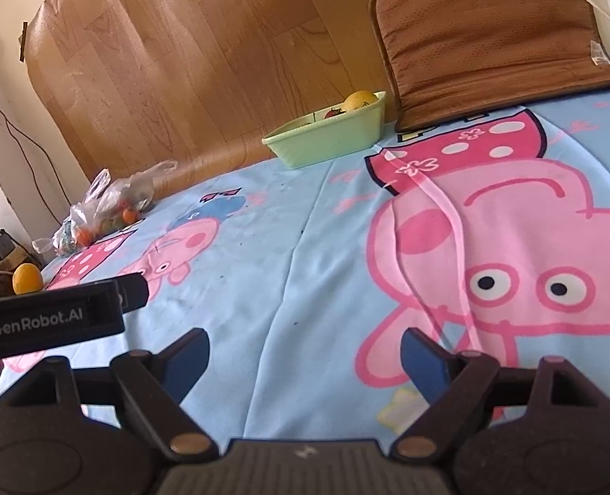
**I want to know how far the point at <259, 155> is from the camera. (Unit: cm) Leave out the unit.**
68.4

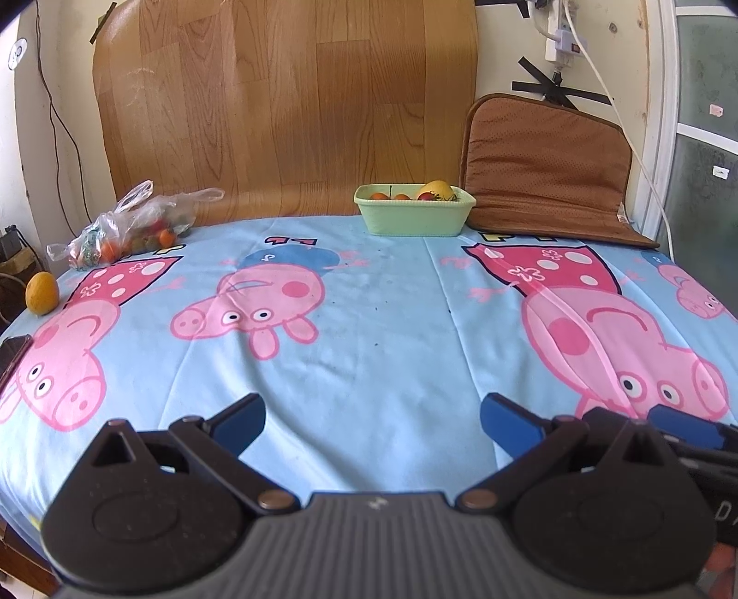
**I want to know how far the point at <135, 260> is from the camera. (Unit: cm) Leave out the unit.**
45.0

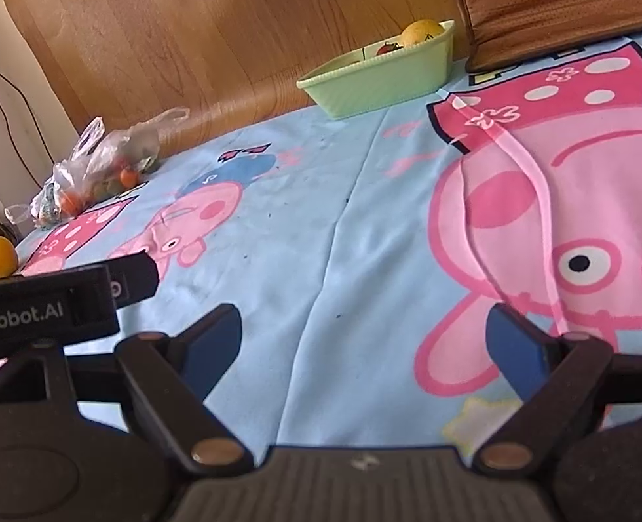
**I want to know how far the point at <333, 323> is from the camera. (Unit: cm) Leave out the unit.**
23.8

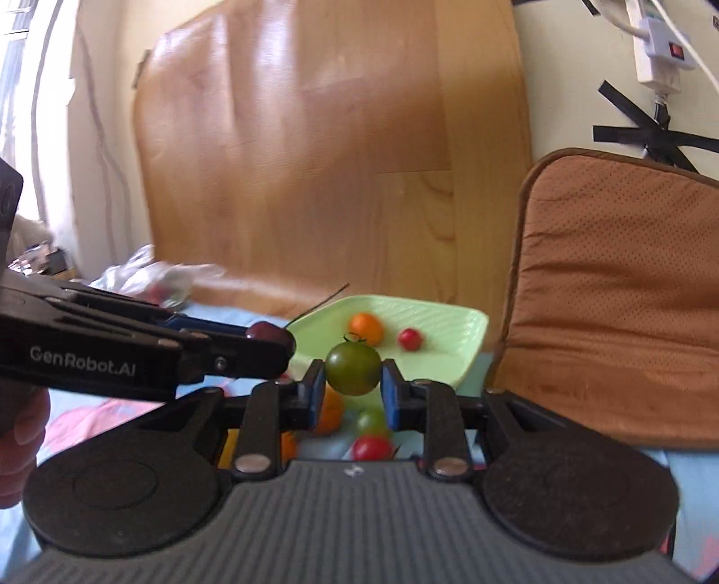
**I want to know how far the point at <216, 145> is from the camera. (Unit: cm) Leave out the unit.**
48.7

